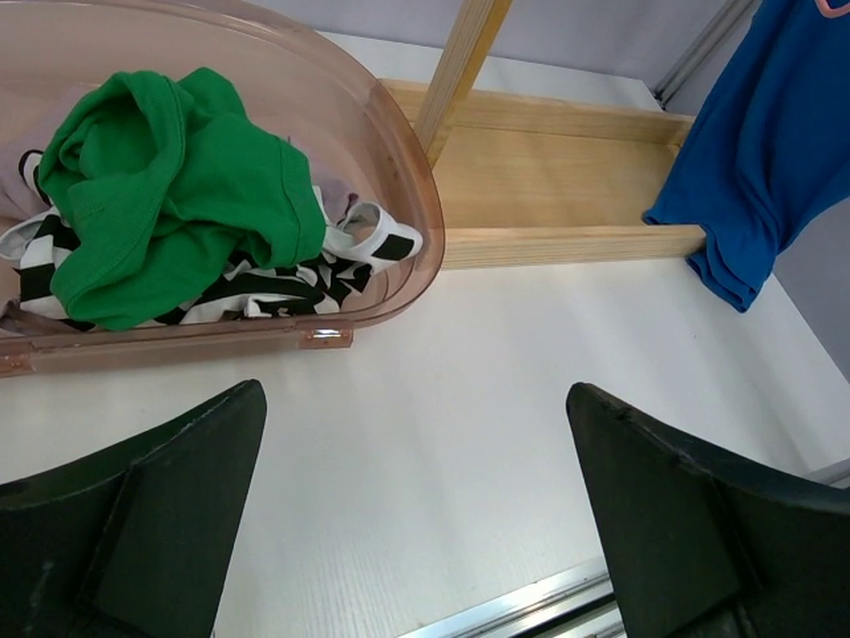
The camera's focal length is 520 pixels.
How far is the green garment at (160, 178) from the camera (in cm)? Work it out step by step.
Physical size ≈ 13.9 cm
Opposite edges: (120, 73), (204, 290)
Size in the image = √((204 − 120)² + (290 − 73)²) = 233 px
Depth = focal length × physical size / size in the image = 520 × 13.9 / 233 = 31.0 cm
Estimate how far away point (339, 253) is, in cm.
38.8
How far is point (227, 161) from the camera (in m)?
0.327
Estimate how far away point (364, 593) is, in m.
0.373
